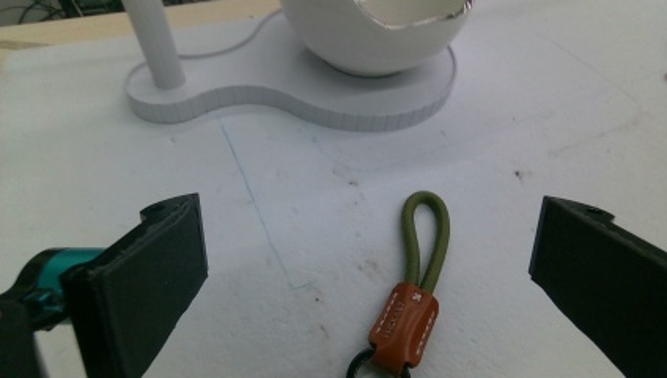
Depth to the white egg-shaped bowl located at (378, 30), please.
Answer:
around 19.8 cm
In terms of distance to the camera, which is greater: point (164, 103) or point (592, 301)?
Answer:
point (164, 103)
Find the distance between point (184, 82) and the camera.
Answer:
around 23.7 cm
